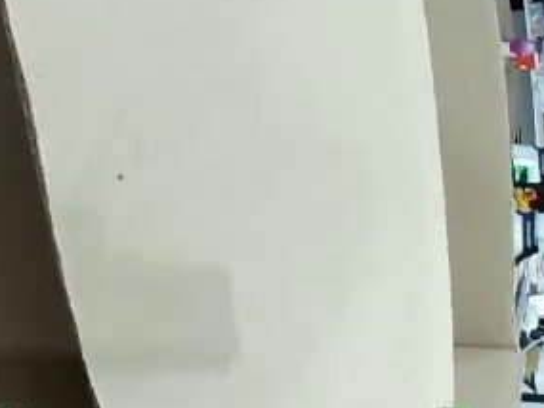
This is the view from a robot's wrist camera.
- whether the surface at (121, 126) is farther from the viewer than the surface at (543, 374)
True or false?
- False
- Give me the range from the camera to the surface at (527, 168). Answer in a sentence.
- The surface at (527, 168) sits about 2503 mm away.
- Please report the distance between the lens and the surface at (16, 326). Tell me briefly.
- 186 mm, roughly.
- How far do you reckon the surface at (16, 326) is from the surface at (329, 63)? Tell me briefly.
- Around 114 mm.
